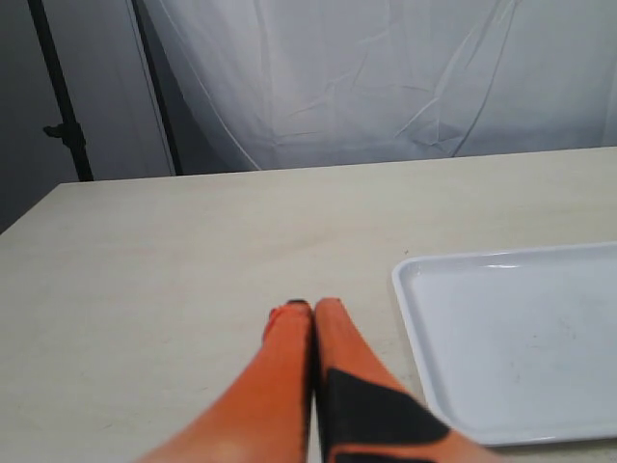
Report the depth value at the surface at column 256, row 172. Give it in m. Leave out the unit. 0.738
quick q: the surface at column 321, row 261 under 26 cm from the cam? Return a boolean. False
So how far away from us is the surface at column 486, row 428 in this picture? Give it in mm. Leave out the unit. 313
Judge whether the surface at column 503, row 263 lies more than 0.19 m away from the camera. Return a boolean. True
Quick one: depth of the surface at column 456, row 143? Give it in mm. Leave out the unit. 782
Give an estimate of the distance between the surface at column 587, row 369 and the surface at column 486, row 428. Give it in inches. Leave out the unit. 3.9
